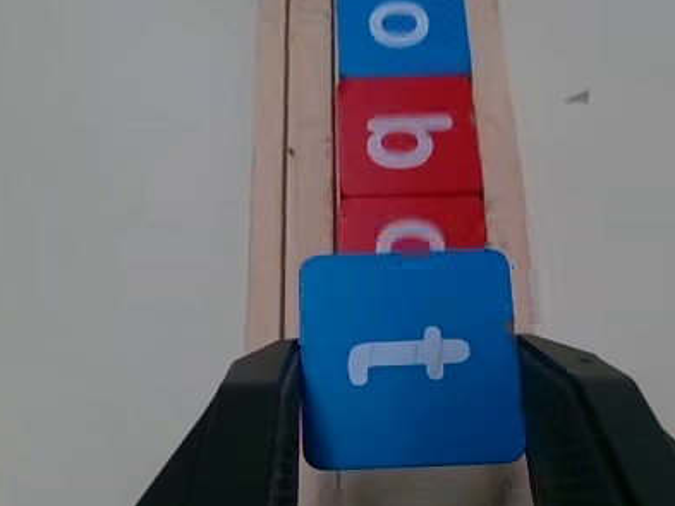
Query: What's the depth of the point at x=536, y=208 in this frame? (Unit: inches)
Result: The depth of the point at x=536, y=208 is 6.1 inches.
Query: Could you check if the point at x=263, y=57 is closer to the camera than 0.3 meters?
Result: yes
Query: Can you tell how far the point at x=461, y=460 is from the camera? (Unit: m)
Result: From the viewpoint of this photo, the point at x=461, y=460 is 0.088 meters away.
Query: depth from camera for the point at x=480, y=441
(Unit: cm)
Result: The camera is separated from the point at x=480, y=441 by 8.9 centimeters.
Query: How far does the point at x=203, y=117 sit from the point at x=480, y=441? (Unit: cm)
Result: A straight line from the point at x=480, y=441 to the point at x=203, y=117 would be 11.6 centimeters long.
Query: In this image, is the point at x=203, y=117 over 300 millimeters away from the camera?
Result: no
